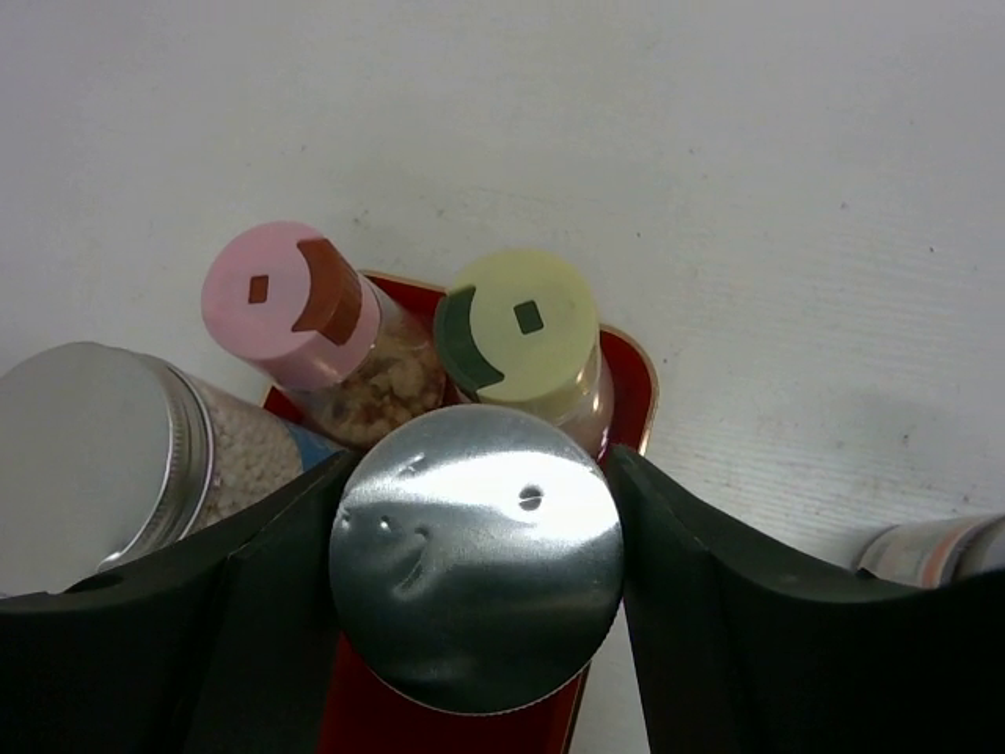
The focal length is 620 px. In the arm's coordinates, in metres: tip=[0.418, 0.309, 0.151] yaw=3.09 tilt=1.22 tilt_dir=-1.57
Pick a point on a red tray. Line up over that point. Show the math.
Red tray: pixel (636, 373)
Going straight down, the gripper lands at: (484, 462)
Error right in the picture ≈ 0.047 m
Error up in the picture ≈ 0.060 m
Picture right, in the arm's axes = (cos(yaw), sin(yaw)) = (cos(3.09), sin(3.09)) = (-0.999, 0.052)
Picture up, in the arm's axes = (-sin(yaw), cos(yaw)) = (-0.052, -0.999)
Move = error right × picture right + error up × picture up = 0.047 × (-0.999, 0.052) + 0.060 × (-0.052, -0.999) = (-0.050, -0.057) m
New position = tip + move = (0.418, 0.309) + (-0.050, -0.057) = (0.368, 0.252) m
Distance to move = √((-0.050)² + (-0.057)²) = 0.076 m
Lined up to begin with (within 0.02 m)? 0.076 ≥ 0.02, so no
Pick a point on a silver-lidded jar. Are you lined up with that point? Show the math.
Silver-lidded jar: pixel (475, 556)
Going straight down, the gripper lands at: (484, 462)
Error right in the picture ≈ 0.004 m
Error up in the picture ≈ -0.025 m
Picture right, in the arm's axes = (cos(yaw), sin(yaw)) = (cos(3.09), sin(3.09)) = (-0.999, 0.052)
Picture up, in the arm's axes = (-sin(yaw), cos(yaw)) = (-0.052, -0.999)
Move = error right × picture right + error up × picture up = 0.004 × (-0.999, 0.052) + (-0.025) × (-0.052, -0.999) = (-0.003, 0.025) m
New position = tip + move = (0.418, 0.309) + (-0.003, 0.025) = (0.415, 0.334) m
Distance to move = √((-0.003)² + 0.025²) = 0.025 m
Lined up (within 0.02 m)? 0.025 ≥ 0.02, so no
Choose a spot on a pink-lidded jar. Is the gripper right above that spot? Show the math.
Pink-lidded jar: pixel (286, 303)
Going straight down, the gripper lands at: (484, 462)
Error right in the picture ≈ -0.062 m
Error up in the picture ≈ 0.053 m
Picture right, in the arm's axes = (cos(yaw), sin(yaw)) = (cos(3.09), sin(3.09)) = (-0.999, 0.052)
Picture up, in the arm's axes = (-sin(yaw), cos(yaw)) = (-0.052, -0.999)
Move = error right × picture right + error up × picture up = -0.062 × (-0.999, 0.052) + 0.053 × (-0.052, -0.999) = (0.059, -0.056) m
New position = tip + move = (0.418, 0.309) + (0.059, -0.056) = (0.477, 0.253) m
Distance to move = √(0.059² + (-0.056)²) = 0.081 m
Lined up (within 0.02 m)? 0.081 ≥ 0.02, so no
